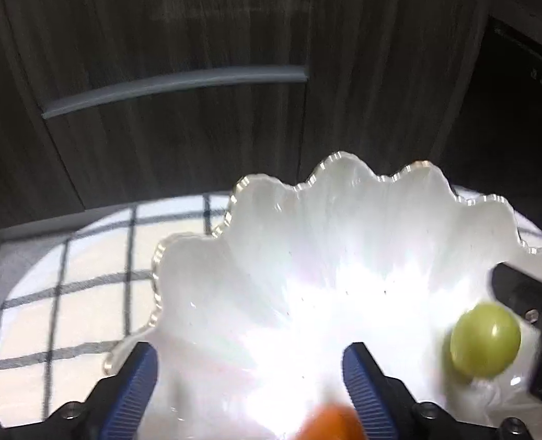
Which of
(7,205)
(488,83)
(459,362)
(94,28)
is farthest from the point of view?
(7,205)

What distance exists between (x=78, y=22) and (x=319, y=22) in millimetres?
462

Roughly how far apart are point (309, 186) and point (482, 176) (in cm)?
67.2

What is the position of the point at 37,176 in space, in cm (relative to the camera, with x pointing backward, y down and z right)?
(-66.8, -13.7, -59.7)

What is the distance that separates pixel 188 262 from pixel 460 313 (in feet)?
0.617

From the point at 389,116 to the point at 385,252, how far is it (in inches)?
24.87

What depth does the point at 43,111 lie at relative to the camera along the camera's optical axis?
558mm

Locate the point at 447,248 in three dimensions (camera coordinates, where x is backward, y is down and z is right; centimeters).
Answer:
(-20.8, 1.6, 12.9)

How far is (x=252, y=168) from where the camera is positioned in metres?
0.802

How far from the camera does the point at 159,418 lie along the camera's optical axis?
11.6cm

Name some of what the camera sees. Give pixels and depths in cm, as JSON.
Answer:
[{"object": "checked cloth", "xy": [81, 275], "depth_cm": 21.7}, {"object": "shell-shaped white dish", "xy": [306, 233], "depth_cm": 20.3}]

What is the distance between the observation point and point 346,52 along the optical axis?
60.4cm

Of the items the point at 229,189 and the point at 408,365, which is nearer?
the point at 408,365

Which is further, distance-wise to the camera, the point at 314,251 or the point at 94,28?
the point at 94,28

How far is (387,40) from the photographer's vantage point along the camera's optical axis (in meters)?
0.586

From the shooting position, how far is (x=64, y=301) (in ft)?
0.656

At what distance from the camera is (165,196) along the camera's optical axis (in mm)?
818

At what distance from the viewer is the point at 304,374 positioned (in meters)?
0.174
